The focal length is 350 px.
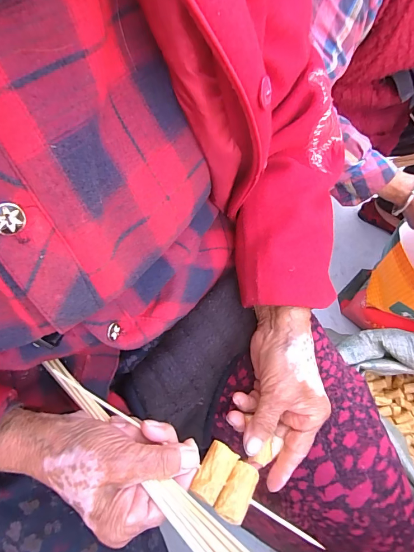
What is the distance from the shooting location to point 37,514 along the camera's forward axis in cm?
26.7

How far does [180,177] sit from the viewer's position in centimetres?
22.6

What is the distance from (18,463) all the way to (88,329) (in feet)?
0.314

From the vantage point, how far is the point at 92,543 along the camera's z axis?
269 mm

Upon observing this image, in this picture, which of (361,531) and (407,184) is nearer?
(361,531)

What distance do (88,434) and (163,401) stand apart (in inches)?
4.02

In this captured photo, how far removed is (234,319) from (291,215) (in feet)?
0.366

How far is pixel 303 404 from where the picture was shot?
29.0 centimetres

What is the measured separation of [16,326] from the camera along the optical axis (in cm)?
20.0

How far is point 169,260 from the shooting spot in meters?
0.273

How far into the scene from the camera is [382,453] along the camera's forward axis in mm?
335

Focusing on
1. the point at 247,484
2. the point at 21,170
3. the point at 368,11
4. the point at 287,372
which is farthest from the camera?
the point at 368,11

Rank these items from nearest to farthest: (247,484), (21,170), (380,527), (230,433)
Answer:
1. (21,170)
2. (247,484)
3. (380,527)
4. (230,433)

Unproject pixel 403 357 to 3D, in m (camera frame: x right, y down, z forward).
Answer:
(0.391, 0.162, 0.688)

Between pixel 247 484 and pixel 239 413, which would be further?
pixel 239 413

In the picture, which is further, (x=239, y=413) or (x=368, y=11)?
(x=368, y=11)

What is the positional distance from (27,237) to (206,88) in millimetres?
126

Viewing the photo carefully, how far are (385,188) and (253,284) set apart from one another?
0.334 meters

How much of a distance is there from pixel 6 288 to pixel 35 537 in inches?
8.20

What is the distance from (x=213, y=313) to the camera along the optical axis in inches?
13.54

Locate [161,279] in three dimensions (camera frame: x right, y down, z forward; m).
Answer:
(-0.034, 0.003, 0.272)

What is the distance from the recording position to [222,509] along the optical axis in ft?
0.778

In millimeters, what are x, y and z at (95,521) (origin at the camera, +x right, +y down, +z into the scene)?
(-70, 155, 218)
